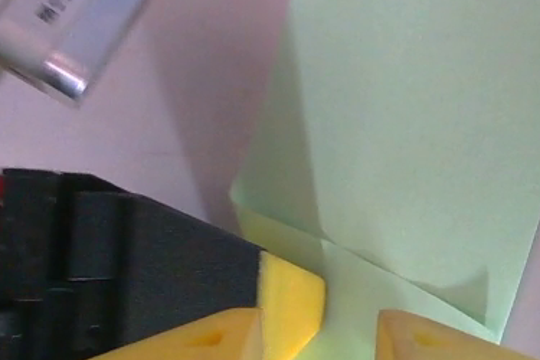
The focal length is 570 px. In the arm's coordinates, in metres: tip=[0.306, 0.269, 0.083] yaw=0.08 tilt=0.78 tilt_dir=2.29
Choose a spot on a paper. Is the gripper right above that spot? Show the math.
Paper: pixel (444, 77)
Spot straight below the gripper: (450, 288)
Offset right in the image ~ 0.000 m
Offset up in the image ~ 0.059 m
Image right, in the arm's axes = (cos(yaw), sin(yaw)) = (cos(0.08), sin(0.08)) = (0.997, 0.080)
Image up, in the arm's axes = (-sin(yaw), cos(yaw)) = (-0.080, 0.997)
Move = offset right * image right + offset up * image up = 0.000 * (0.997, 0.080) + 0.059 * (-0.080, 0.997) = (-0.005, 0.059) m
Goal = tip + move = (0.306, 0.269) + (-0.005, 0.059) = (0.301, 0.328) m
Length of the move = sqrt((-0.005)**2 + 0.059**2) = 0.059 m
Lined up (within 0.02 m)? 0.059 >= 0.02, so no
